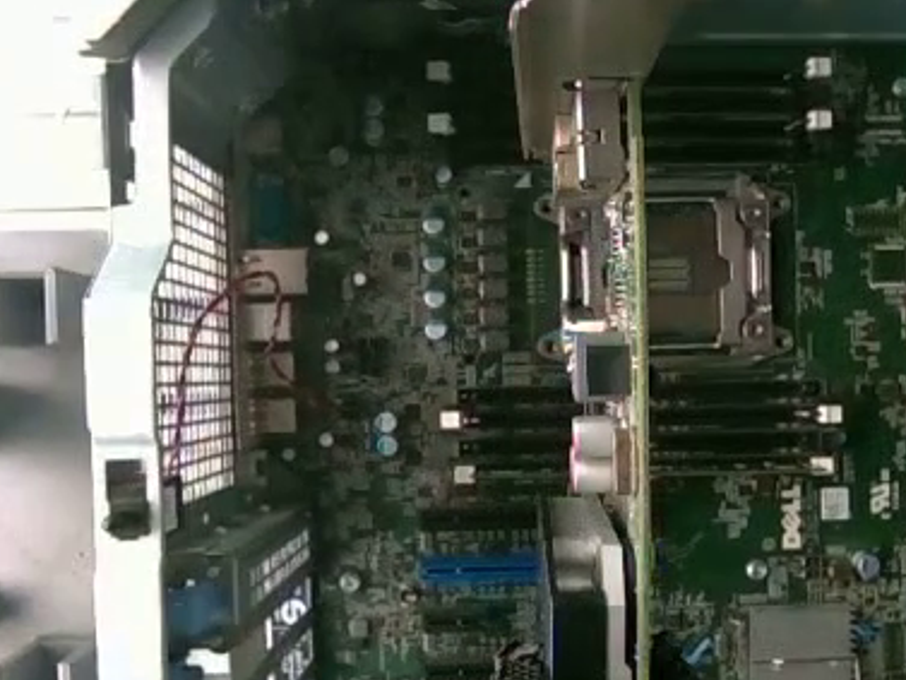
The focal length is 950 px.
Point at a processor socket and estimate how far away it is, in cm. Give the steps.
Position in the image: (710, 227)
Endpoints: (714, 181), (719, 352)
Size in pixels = sqrt((719 - 714)**2 + (352 - 181)**2) = 171 px
Real size ~ 6.9 cm
Depth = focal length * real size / size in pixels = 950 * 6.9 / 171 = 38.3 cm
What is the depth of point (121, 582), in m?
0.229
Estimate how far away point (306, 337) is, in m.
0.373
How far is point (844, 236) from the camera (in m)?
0.384
